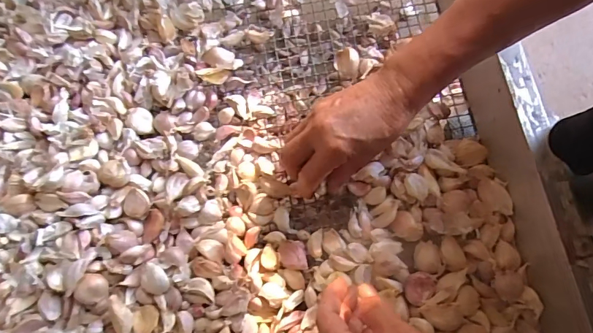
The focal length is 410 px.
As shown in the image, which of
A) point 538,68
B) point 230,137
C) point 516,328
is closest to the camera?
point 516,328

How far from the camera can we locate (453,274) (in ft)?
1.30

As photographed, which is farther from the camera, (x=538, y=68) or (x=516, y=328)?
(x=538, y=68)

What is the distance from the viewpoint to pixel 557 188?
1.169 feet

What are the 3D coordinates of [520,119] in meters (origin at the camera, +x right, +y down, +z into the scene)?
(0.204, -0.043, 0.377)

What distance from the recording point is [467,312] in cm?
38.3

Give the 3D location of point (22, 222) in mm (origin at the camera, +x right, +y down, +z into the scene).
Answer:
(-268, 55, 404)

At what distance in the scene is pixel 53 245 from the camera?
0.40m

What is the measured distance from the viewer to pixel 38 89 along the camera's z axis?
0.44 m

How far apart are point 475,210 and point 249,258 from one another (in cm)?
23.1

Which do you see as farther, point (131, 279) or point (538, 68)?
point (538, 68)

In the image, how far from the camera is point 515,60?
38.6 centimetres

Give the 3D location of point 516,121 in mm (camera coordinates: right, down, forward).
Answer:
(206, -42, 387)

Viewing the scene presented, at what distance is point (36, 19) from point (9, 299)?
0.30m

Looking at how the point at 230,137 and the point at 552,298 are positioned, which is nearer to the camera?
the point at 552,298

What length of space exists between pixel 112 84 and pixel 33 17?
0.380ft

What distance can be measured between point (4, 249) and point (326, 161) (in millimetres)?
319

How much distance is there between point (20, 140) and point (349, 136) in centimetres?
33.8

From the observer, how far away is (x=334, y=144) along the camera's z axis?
1.174ft

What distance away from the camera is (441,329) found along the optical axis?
14.91 inches

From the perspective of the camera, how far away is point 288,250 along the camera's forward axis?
412 millimetres

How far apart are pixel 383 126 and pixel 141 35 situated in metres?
0.31

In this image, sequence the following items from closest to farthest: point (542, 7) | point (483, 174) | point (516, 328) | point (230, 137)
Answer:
point (542, 7) < point (516, 328) < point (483, 174) < point (230, 137)
